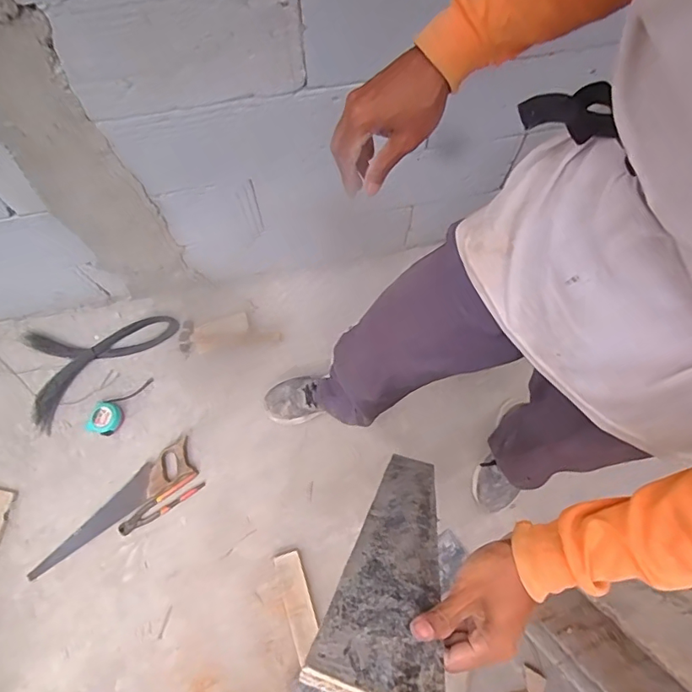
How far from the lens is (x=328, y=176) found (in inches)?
41.41

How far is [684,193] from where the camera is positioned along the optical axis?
319 millimetres

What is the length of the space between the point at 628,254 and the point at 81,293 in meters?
1.30

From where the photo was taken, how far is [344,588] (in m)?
0.46

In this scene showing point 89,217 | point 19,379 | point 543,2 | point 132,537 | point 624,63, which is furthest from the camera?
point 19,379

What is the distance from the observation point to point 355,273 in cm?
142.1

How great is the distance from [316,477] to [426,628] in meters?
0.88

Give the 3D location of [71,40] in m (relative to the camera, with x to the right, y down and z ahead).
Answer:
(-0.383, -0.425, 0.686)

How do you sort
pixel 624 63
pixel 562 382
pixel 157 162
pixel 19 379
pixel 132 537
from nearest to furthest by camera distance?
pixel 624 63, pixel 562 382, pixel 157 162, pixel 132 537, pixel 19 379

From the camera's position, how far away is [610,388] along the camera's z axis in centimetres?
47.4

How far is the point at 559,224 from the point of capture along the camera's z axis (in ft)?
1.50

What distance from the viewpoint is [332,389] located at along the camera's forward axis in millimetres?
1167

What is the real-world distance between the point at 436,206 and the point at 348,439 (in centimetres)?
64.1

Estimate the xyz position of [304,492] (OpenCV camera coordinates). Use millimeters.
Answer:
(-106, 372, 1251)

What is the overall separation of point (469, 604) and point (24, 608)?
3.959 ft

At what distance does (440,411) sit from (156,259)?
0.83 m

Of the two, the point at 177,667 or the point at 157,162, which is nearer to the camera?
the point at 157,162

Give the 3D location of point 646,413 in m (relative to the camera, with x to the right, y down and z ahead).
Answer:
(0.284, 0.064, 0.464)

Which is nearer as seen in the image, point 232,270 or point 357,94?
point 357,94

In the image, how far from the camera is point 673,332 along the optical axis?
15.81 inches

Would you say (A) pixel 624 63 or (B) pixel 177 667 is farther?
(B) pixel 177 667

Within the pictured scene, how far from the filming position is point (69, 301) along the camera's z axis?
1332mm

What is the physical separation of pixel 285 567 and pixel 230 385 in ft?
1.58
